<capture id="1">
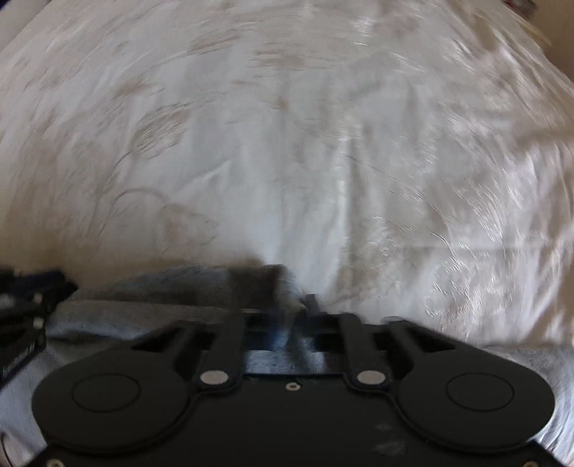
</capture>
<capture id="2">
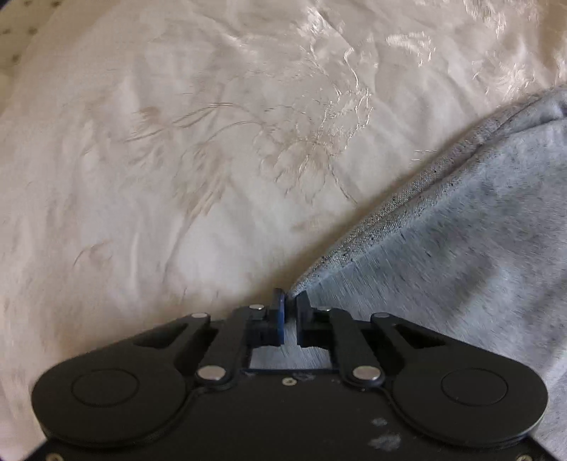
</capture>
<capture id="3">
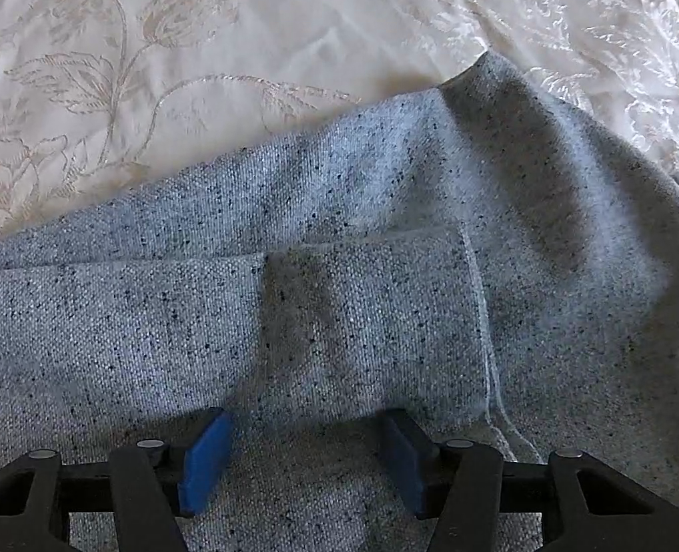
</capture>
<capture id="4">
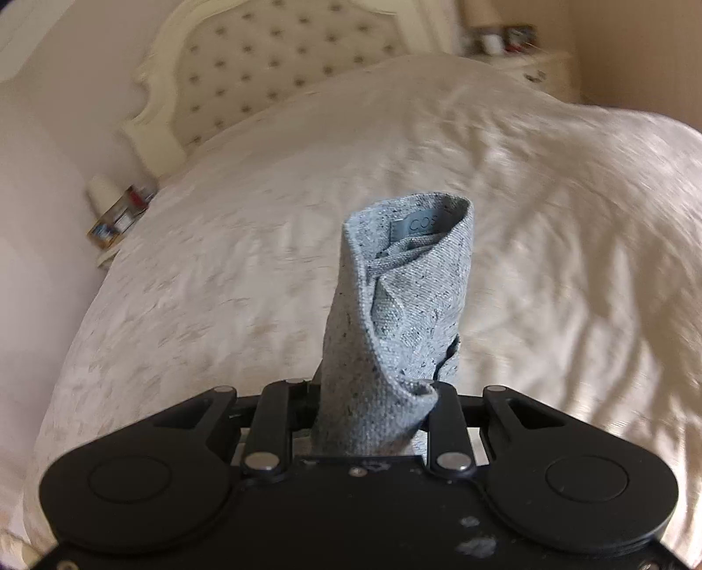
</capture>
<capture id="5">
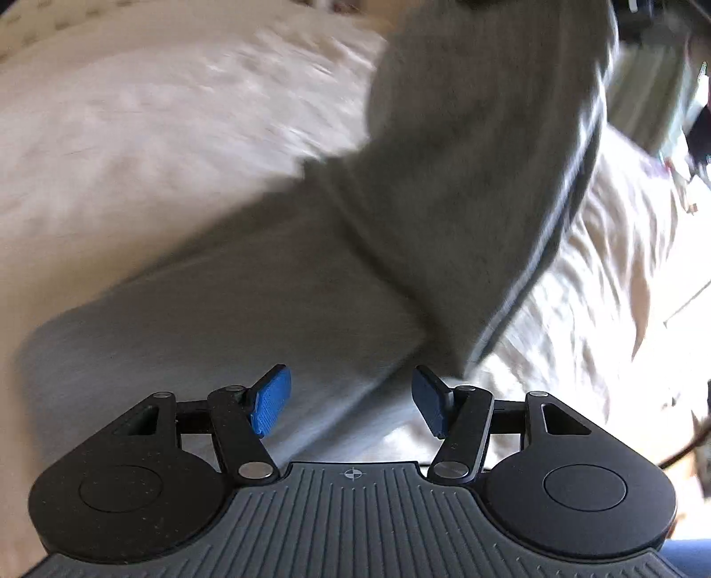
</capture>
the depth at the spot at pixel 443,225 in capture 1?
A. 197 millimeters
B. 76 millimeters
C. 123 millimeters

A

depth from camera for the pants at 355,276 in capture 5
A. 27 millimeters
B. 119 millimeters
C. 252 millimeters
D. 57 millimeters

C

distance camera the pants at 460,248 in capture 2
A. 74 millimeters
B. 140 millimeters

B

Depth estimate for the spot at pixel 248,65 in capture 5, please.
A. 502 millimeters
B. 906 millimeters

A

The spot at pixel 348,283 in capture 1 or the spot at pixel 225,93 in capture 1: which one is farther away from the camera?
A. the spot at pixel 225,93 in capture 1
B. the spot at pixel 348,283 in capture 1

A

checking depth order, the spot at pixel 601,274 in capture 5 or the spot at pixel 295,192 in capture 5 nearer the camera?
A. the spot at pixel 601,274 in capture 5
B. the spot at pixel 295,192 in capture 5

B

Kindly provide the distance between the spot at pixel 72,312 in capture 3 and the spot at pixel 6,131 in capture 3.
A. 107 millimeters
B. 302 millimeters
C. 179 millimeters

A

